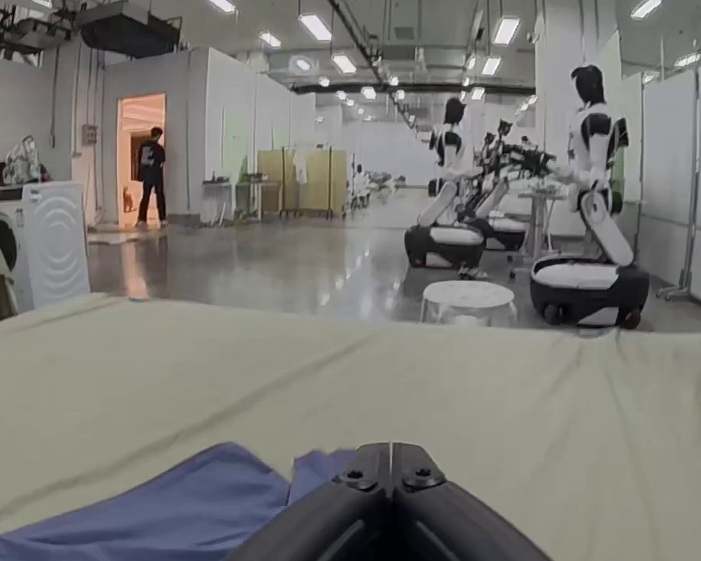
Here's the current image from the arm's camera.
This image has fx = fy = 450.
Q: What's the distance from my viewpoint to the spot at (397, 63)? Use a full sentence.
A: Relative to the camera, the spot at (397, 63) sits at a depth of 8.114 meters.
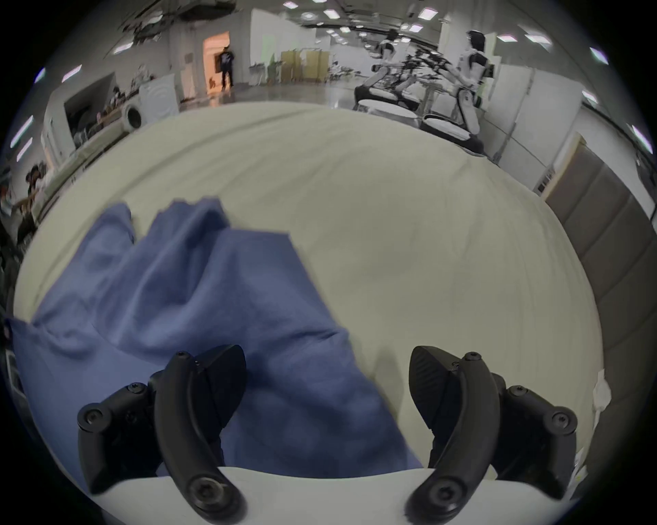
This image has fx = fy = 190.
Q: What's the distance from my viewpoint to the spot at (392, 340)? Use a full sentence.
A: Relative to the camera, the spot at (392, 340) sits at a depth of 0.118 meters.
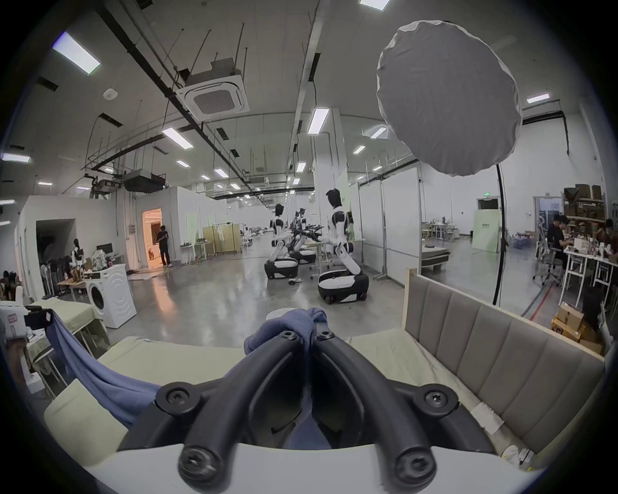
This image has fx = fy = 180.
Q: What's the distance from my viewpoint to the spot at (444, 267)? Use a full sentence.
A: Relative to the camera, the spot at (444, 267) sits at a depth of 3.522 meters.
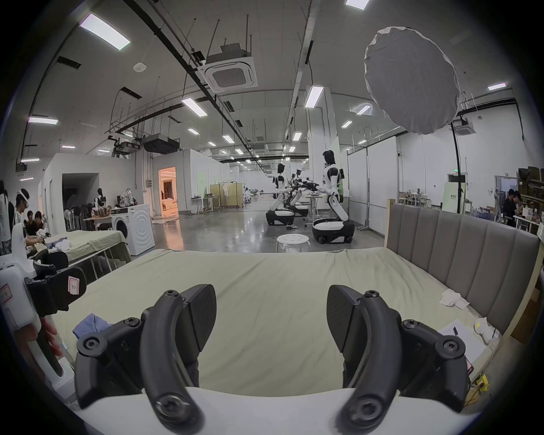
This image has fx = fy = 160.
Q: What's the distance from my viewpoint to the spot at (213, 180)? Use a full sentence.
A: Relative to the camera, the spot at (213, 180) sits at a depth of 7.908 meters.
